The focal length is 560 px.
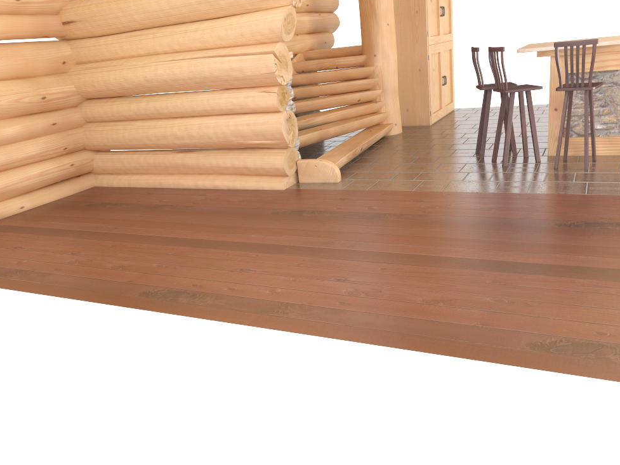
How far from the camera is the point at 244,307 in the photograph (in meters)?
3.68

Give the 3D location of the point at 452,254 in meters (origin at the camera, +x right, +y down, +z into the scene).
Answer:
(1.06, 0.16, 4.17)

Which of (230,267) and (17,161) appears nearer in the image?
(230,267)

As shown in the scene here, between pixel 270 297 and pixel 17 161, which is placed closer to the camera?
pixel 270 297

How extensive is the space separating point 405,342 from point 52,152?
597 cm

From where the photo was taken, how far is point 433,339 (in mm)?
3065

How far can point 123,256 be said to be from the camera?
4.92 meters

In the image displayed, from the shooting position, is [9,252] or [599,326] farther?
[9,252]

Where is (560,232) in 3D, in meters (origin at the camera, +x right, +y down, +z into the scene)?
(1.93, 0.00, 4.36)

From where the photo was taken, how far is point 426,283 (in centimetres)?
374

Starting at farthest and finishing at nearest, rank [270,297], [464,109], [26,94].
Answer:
[464,109]
[26,94]
[270,297]

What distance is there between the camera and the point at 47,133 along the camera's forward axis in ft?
23.7

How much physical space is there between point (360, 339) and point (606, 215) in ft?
8.86

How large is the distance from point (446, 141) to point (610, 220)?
3.98 m

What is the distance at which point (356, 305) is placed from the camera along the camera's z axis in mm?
3546

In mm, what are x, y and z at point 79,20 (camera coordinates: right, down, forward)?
(-2953, -2709, 7193)

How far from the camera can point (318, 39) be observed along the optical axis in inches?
380

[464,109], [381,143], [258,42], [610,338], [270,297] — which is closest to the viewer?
[610,338]

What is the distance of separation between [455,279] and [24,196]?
563 cm

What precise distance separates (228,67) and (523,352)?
4690 millimetres

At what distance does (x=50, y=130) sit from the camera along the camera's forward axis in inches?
285

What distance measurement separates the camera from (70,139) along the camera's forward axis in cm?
753

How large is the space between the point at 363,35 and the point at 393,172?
3.24 m
